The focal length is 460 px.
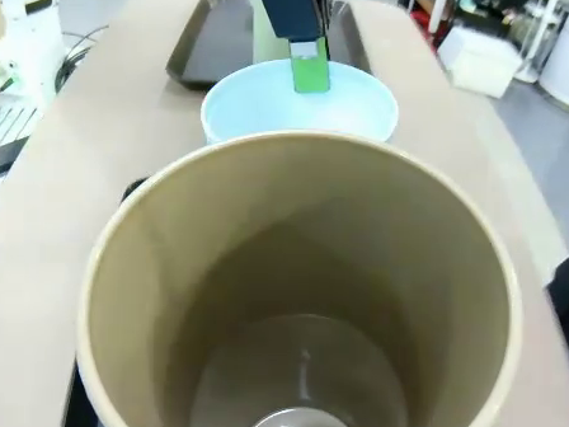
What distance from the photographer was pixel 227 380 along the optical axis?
15.5 centimetres

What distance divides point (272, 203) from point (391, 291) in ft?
0.15

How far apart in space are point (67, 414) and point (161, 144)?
330 millimetres

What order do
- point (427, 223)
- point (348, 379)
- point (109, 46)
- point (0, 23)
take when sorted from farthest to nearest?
point (0, 23)
point (109, 46)
point (348, 379)
point (427, 223)

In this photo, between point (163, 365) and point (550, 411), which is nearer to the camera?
point (163, 365)

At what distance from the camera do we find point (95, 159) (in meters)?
0.49

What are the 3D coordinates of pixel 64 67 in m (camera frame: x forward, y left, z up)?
(0.828, 0.441, 0.300)

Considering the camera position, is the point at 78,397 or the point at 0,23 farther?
the point at 0,23

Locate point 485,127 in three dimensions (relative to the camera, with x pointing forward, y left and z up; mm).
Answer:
(2312, -1082, 481)

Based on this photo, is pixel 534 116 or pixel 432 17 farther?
pixel 432 17

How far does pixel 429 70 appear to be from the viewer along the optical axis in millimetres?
735

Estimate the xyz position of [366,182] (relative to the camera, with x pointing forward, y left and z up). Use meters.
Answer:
(0.123, -0.022, 0.009)

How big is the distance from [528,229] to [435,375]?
195.7 centimetres

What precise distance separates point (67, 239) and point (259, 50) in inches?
14.79

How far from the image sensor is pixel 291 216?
0.444 feet

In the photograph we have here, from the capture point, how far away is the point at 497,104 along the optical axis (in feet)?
8.29

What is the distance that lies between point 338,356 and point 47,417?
0.26 metres

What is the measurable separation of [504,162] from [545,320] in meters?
1.94

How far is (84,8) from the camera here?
3032 millimetres

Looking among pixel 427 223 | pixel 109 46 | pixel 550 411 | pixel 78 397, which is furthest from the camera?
pixel 109 46

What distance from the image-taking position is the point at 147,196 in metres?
0.11

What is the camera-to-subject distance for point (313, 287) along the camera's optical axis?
152 millimetres

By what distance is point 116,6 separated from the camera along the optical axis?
9.982 ft
